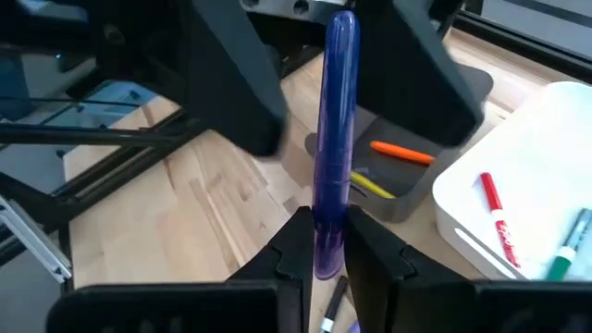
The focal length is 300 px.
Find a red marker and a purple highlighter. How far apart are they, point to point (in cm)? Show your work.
Red marker: at (494, 203), depth: about 32.1 cm
Purple highlighter: at (342, 42), depth: about 8.5 cm
Gap across the image: about 21.0 cm
Depth gap = 32.1 - 8.5 = 23.6 cm
Straight-line distance = sqrt(gap across the image^2 + depth gap^2) = sqrt(21.0^2 + 23.6^2) = 31.6 cm
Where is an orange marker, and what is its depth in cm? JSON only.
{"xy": [391, 149], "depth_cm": 39.2}
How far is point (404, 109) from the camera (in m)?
0.092
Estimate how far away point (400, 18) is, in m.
0.089
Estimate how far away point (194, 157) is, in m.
0.510
